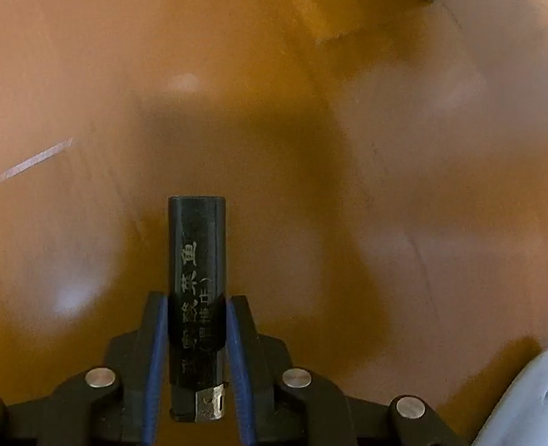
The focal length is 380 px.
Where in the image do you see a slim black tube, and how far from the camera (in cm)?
(195, 260), 11.5 cm

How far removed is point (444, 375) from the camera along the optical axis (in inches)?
8.25

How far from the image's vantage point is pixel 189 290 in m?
0.114

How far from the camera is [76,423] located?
5.8 cm

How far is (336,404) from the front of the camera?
7.3 cm

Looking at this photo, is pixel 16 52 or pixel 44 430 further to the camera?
pixel 16 52

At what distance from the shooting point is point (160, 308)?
0.105 metres

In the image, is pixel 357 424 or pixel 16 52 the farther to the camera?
pixel 16 52

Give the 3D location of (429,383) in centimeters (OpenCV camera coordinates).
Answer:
(9.9, 9.6, 20.6)

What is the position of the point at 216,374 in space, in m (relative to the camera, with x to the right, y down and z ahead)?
(-0.017, 0.048, 0.115)

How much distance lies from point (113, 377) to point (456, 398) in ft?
0.752

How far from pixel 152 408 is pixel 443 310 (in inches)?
7.32

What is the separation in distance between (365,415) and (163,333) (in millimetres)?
58

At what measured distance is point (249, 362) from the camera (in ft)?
0.280

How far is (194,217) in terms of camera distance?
116mm

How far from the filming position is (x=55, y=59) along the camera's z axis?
0.473 feet

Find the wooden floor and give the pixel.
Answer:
(5, 69)

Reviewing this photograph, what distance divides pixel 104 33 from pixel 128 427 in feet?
0.544
